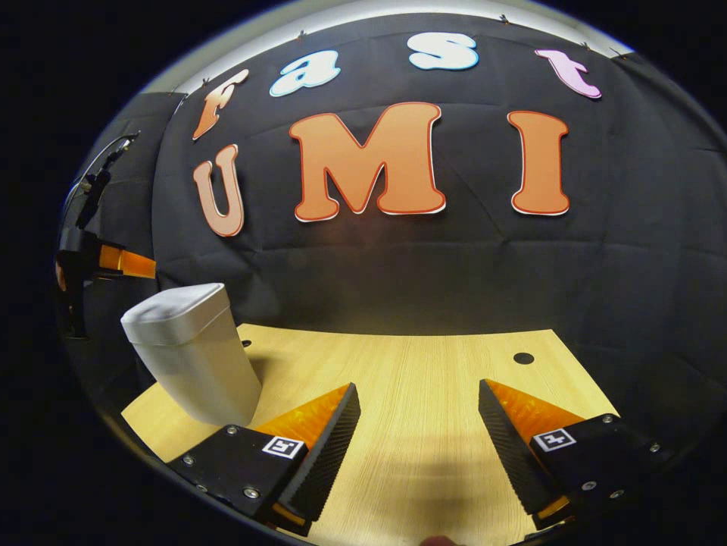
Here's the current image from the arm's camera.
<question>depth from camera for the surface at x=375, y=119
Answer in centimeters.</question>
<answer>46.5cm</answer>
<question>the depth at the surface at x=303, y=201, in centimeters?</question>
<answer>56.7cm</answer>
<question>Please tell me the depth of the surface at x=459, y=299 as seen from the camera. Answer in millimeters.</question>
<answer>564mm</answer>
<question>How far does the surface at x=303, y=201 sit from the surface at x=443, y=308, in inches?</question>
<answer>18.4in</answer>
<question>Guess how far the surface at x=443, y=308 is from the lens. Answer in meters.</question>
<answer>0.583m</answer>
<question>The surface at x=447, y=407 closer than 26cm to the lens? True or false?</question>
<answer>false</answer>
